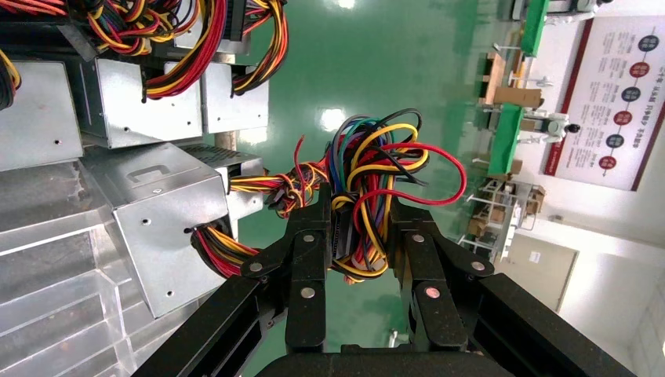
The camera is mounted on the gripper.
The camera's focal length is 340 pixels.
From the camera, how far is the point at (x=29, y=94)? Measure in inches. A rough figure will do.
roughly 8 inches
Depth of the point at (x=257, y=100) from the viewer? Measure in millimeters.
roughly 350 millimeters
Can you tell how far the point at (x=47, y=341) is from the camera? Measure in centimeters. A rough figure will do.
roughly 37 centimeters
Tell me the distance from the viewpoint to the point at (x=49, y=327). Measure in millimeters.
roughly 365 millimeters
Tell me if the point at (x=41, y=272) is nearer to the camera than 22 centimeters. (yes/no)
no
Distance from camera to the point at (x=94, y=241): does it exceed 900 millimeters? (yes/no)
no
